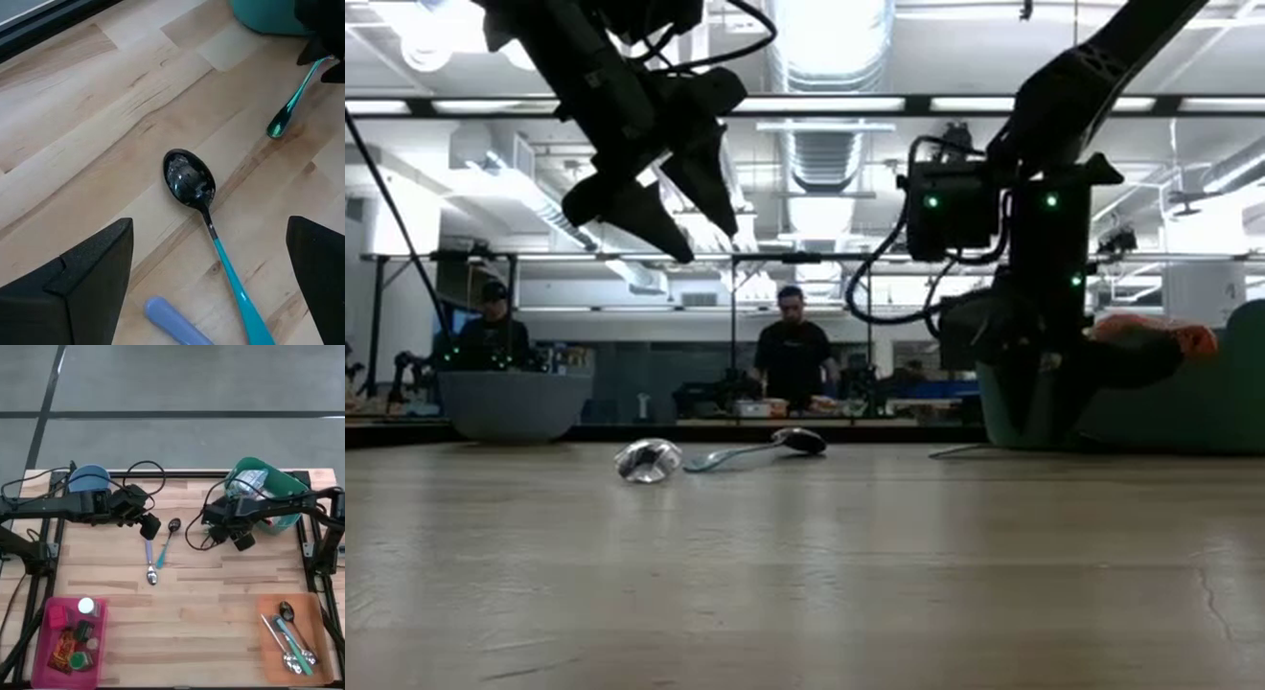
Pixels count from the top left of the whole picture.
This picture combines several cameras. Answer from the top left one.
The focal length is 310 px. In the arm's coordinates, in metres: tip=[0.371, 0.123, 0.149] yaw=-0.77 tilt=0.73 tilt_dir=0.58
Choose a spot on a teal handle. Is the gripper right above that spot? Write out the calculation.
Teal handle: pixel (238, 290)
Spot straight below the gripper: (157, 266)
Error right in the picture ≈ 0.068 m
Error up in the picture ≈ -0.020 m
Picture right, in the arm's axes = (cos(yaw), sin(yaw)) = (cos(-0.77), sin(-0.77)) = (0.718, -0.696)
Picture up, in the arm's axes = (-sin(yaw), cos(yaw)) = (0.696, 0.718)
Move = error right × picture right + error up × picture up = 0.068 × (0.718, -0.696) + (-0.020) × (0.696, 0.718) = (0.035, -0.062) m
Target = tip + move = (0.371, 0.123) + (0.035, -0.062) = (0.406, 0.061) m
Length of the move = √(0.035² + (-0.062)²) = 0.071 m
Lined up (within 0.02 m)? 0.071 ≥ 0.02, so no
